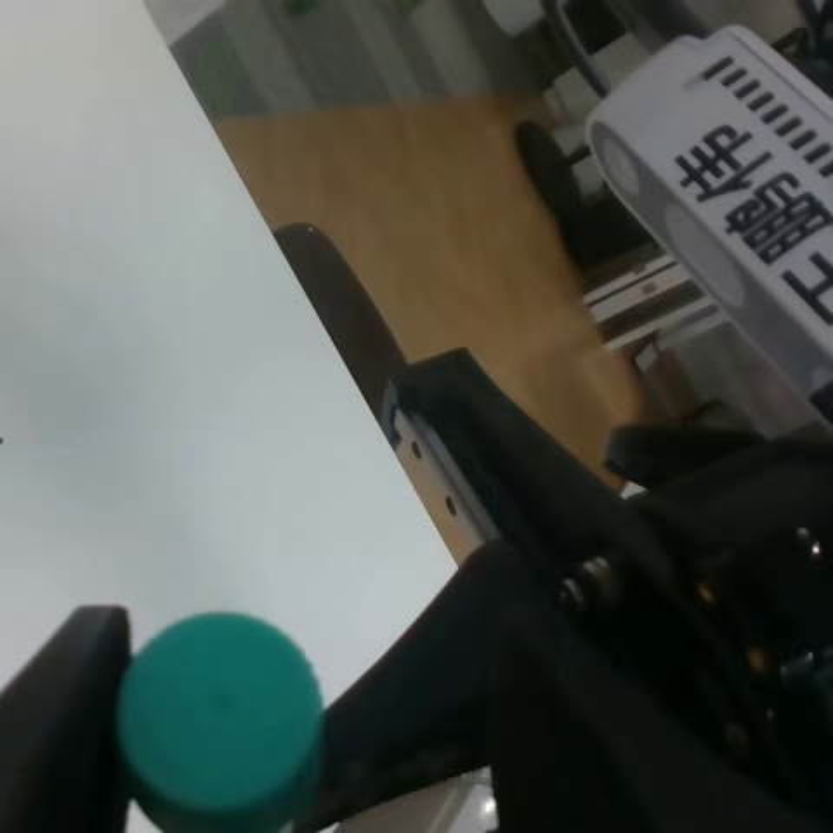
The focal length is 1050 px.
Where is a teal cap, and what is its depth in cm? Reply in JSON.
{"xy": [221, 710], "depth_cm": 10.7}
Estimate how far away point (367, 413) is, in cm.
64.8
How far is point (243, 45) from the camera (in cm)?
235.8
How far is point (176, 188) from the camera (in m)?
0.60
